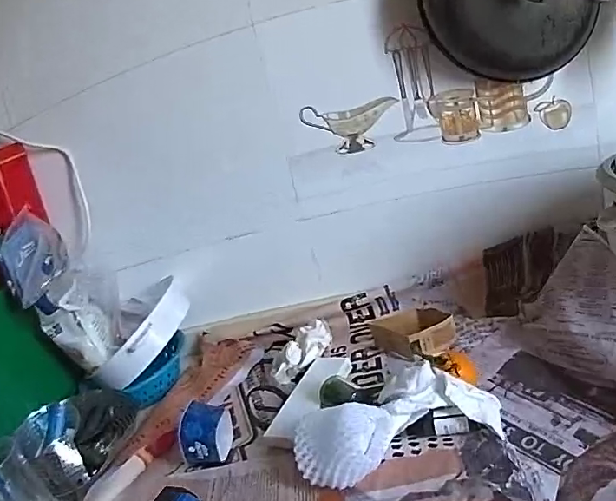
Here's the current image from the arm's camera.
Prompt: i need the depth for the spot at (229, 254)
Give it in meters.
Response: roughly 0.800 m

Prompt: Guess how far the spot at (15, 75) is from the lens. Give it in meters.
Response: roughly 0.738 m

Prompt: What's the length of the vector from the spot at (317, 258) to the spot at (20, 427), in meters?
Response: roughly 0.489 m

